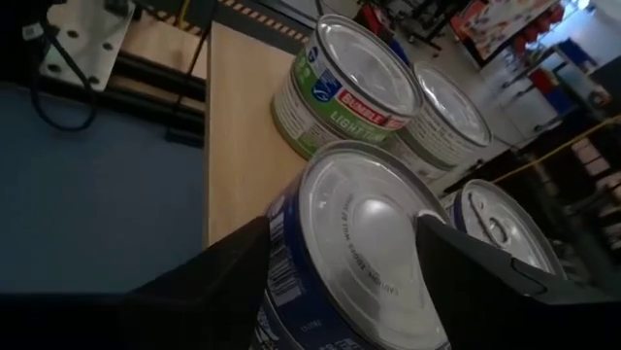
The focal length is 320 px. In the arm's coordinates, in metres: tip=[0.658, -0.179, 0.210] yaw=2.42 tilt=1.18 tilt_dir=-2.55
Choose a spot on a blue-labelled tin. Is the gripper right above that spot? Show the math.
Blue-labelled tin: pixel (359, 224)
Spot straight below the gripper: (343, 230)
Offset right in the picture ~ 0.004 m
Offset up in the picture ~ 0.002 m
Picture right, in the arm's axes = (cos(yaw), sin(yaw)) = (cos(2.42), sin(2.42)) = (-0.751, 0.661)
Picture up, in the arm's axes = (-sin(yaw), cos(yaw)) = (-0.661, -0.751)
Move = offset right * picture right + offset up * picture up = 0.004 * (-0.751, 0.661) + 0.002 * (-0.661, -0.751) = (-0.004, 0.001) m
Goal = tip + move = (0.658, -0.179) + (-0.004, 0.001) = (0.654, -0.178) m
Length of the move = sqrt((-0.004)**2 + 0.001**2) = 0.004 m
Lined up (within 0.02 m)? 0.004 < 0.02, so yes
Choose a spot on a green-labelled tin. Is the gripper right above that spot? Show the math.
Green-labelled tin: pixel (340, 87)
Spot straight below the gripper: (343, 230)
Offset right in the picture ~ 0.005 m
Offset up in the picture ~ 0.093 m
Picture right, in the arm's axes = (cos(yaw), sin(yaw)) = (cos(2.42), sin(2.42)) = (-0.751, 0.661)
Picture up, in the arm's axes = (-sin(yaw), cos(yaw)) = (-0.661, -0.751)
Move = offset right * picture right + offset up * picture up = 0.005 * (-0.751, 0.661) + 0.093 * (-0.661, -0.751) = (-0.065, -0.067) m
Goal = tip + move = (0.658, -0.179) + (-0.065, -0.067) = (0.593, -0.246) m
Length of the move = sqrt((-0.065)**2 + (-0.067)**2) = 0.093 m
Lined up (within 0.02 m)? 0.093 >= 0.02, so no
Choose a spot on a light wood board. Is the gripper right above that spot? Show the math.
Light wood board: pixel (233, 126)
Spot straight below the gripper: (343, 230)
Offset right in the picture ~ -0.036 m
Offset up in the picture ~ 0.092 m
Picture right, in the arm's axes = (cos(yaw), sin(yaw)) = (cos(2.42), sin(2.42)) = (-0.751, 0.661)
Picture up, in the arm's axes = (-sin(yaw), cos(yaw)) = (-0.661, -0.751)
Move = offset right * picture right + offset up * picture up = -0.036 * (-0.751, 0.661) + 0.092 * (-0.661, -0.751) = (-0.034, -0.093) m
Goal = tip + move = (0.658, -0.179) + (-0.034, -0.093) = (0.624, -0.272) m
Length of the move = sqrt((-0.034)**2 + (-0.093)**2) = 0.099 m
Lined up (within 0.02 m)? 0.099 >= 0.02, so no
